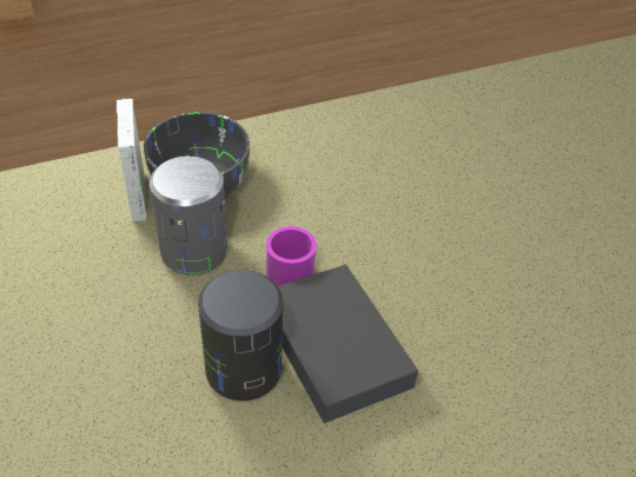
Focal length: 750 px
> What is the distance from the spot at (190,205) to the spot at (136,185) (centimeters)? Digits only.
12.1
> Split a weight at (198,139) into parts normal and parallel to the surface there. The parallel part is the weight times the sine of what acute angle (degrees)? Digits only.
71
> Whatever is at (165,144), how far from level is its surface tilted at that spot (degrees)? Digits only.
77
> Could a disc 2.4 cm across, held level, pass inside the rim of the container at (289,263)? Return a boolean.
true
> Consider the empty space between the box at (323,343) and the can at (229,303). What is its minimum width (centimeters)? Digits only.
0.8
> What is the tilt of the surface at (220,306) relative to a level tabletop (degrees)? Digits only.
0
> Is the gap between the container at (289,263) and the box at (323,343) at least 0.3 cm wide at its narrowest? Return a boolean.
true
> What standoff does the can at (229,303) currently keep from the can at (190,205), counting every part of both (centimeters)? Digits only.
9.4
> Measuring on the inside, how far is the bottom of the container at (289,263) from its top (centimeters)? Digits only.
4.5
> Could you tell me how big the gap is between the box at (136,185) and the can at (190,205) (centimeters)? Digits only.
3.9
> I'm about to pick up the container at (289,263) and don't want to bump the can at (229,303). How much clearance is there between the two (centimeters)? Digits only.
6.9
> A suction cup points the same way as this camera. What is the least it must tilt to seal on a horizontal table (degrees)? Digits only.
44
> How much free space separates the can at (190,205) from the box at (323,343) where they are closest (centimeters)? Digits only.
7.4
